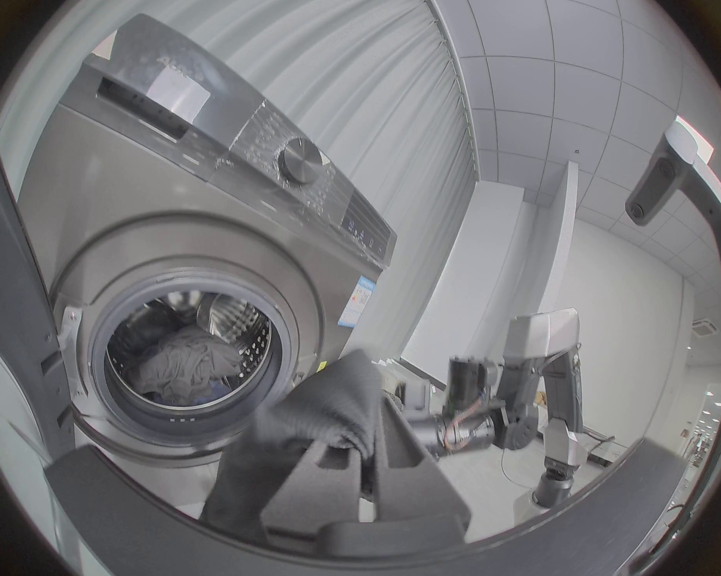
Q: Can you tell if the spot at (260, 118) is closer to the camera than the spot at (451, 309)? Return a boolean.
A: True
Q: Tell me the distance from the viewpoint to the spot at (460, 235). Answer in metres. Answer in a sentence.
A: Looking through the camera, the spot at (460, 235) is about 2.51m away.
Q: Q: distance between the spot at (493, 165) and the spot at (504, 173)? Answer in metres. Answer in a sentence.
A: The actual distance between the spot at (493, 165) and the spot at (504, 173) is close to 0.20m.
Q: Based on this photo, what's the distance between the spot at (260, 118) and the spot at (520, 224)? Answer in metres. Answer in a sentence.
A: Taking depth into account, the spot at (260, 118) and the spot at (520, 224) are 3.12m apart.
